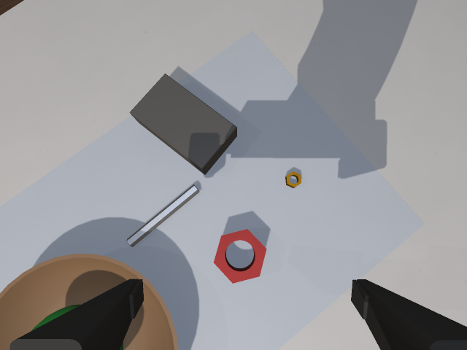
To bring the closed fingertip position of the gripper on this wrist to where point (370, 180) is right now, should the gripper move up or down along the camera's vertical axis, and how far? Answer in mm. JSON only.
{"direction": "up", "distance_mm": 54}

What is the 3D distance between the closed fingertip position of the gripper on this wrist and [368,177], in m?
0.174

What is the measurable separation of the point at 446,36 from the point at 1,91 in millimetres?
449

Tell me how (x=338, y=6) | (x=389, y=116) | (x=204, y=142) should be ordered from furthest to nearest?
1. (x=338, y=6)
2. (x=389, y=116)
3. (x=204, y=142)

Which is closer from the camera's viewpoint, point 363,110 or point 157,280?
point 157,280

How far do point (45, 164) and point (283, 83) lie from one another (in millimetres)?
240

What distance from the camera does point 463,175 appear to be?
0.263 metres

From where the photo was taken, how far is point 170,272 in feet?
0.820

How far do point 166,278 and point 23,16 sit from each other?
308mm

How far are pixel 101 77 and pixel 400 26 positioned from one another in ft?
1.007

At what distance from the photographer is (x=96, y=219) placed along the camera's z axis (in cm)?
26.0

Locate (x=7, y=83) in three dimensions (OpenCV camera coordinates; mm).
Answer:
(-226, -92, 287)

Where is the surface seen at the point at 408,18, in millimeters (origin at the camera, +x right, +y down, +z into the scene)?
(180, -161, 295)

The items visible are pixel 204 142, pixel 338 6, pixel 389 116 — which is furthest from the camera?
pixel 338 6

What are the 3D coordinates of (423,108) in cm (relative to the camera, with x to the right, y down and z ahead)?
(18.3, -6.4, 27.6)

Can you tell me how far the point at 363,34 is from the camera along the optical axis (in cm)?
29.3

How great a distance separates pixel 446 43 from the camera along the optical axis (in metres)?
0.289

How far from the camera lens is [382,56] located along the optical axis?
11.32 inches

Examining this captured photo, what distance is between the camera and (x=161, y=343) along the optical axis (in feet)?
0.740

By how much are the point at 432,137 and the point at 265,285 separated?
0.208 metres

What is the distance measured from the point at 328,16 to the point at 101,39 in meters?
0.234

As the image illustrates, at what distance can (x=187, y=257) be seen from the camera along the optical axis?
0.828 ft

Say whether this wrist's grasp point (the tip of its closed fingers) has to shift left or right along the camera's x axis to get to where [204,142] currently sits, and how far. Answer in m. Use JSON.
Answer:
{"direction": "left", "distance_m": 0.032}

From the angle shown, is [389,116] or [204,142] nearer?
[204,142]

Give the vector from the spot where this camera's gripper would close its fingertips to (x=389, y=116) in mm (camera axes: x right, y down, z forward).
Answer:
(142, -115, 127)

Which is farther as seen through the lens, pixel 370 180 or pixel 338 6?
pixel 338 6

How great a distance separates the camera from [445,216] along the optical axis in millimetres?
257
